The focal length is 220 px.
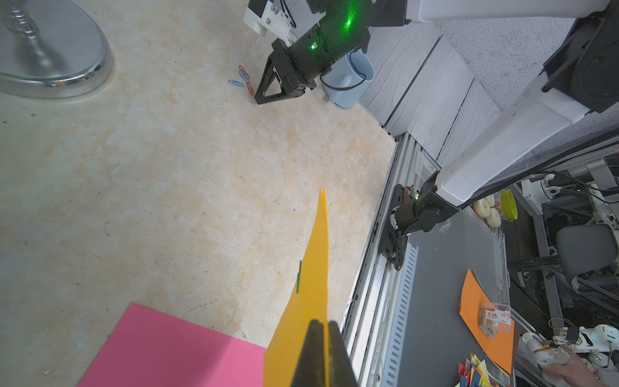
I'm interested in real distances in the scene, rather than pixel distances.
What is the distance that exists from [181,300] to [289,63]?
343 mm

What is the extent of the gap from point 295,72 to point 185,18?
251 millimetres

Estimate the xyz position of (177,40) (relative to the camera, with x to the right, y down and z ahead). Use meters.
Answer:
(-0.241, -0.265, 0.371)

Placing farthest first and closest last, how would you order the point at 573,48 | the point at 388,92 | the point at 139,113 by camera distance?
the point at 388,92, the point at 139,113, the point at 573,48

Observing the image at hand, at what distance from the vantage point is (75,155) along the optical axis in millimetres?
259

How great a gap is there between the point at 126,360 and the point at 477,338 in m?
0.726

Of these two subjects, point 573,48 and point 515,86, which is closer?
point 573,48

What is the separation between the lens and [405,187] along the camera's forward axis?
582 millimetres

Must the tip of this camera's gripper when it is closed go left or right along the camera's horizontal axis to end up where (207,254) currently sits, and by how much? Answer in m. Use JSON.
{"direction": "left", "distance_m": 0.152}

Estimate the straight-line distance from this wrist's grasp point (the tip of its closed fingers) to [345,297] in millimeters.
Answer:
326

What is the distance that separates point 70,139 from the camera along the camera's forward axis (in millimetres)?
261

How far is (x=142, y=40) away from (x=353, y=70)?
385 millimetres

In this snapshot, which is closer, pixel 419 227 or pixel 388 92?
pixel 419 227

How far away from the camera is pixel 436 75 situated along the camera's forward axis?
1.972 feet

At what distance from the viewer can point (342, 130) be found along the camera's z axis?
1.746 ft

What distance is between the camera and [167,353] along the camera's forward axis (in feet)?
0.812

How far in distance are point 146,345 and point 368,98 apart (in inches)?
28.14

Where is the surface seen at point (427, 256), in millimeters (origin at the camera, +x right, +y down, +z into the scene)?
(282, 123, 557)

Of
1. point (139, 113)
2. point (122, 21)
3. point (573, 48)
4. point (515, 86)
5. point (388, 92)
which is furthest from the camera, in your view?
point (388, 92)

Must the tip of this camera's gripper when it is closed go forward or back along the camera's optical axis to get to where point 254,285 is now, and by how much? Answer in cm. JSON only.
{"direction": "forward", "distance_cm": 22.6}

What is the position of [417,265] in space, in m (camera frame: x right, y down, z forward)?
(0.243, 0.137, 0.527)

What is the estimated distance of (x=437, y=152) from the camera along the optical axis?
0.721 meters

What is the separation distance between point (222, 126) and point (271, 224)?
17.8cm

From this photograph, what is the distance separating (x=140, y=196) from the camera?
280 mm

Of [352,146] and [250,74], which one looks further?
[352,146]

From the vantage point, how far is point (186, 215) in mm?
300

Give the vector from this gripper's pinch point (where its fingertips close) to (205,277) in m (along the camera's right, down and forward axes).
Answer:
(-0.151, 0.041, 0.195)
